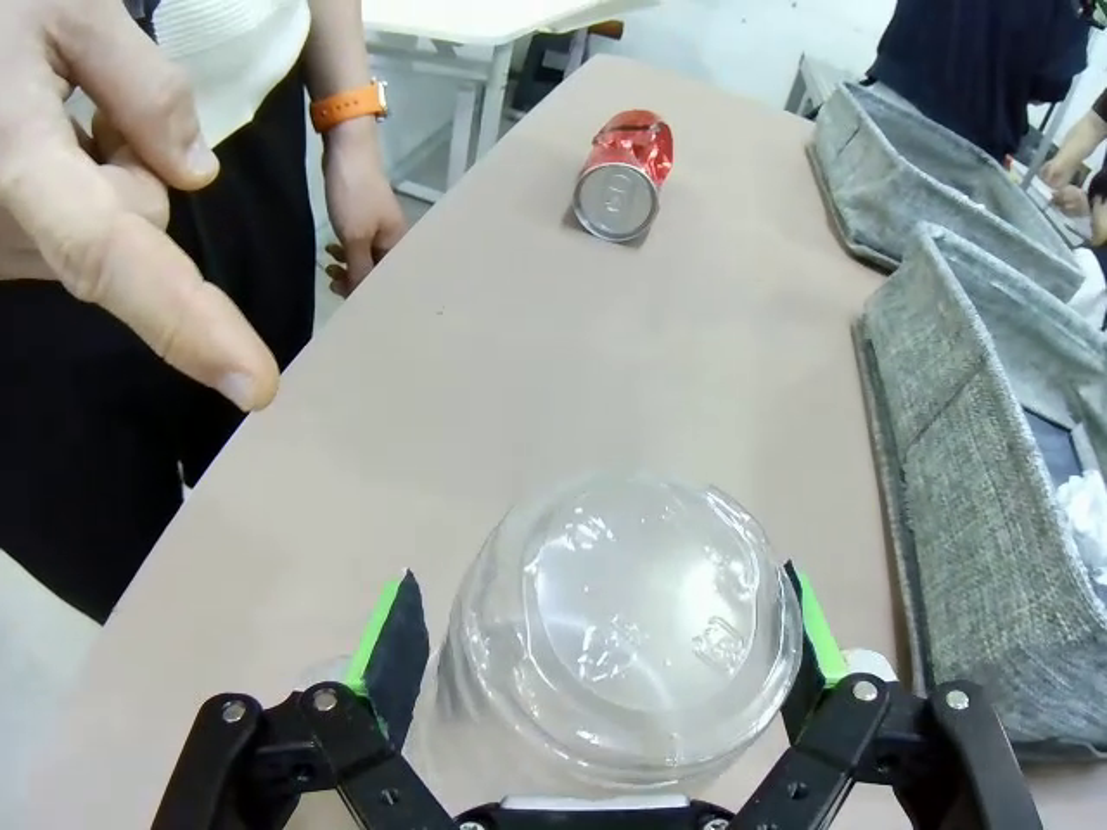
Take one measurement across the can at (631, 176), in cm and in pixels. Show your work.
Real size ~ 4.7 cm
Edge pixels: (586, 162), (662, 186)
Size in pixels = sqrt((662 - 586)**2 + (186 - 162)**2) = 80 px
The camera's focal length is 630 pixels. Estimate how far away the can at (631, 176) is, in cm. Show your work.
Distance = focal length * real size / size in pixels = 630 * 4.7 / 80 = 37.0 cm
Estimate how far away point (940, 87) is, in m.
1.02
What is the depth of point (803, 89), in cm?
205.1
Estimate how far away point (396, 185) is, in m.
2.04
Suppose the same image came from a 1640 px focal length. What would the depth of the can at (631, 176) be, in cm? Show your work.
Distance = focal length * real size / size in pixels = 1640 * 4.7 / 80 = 96.3 cm
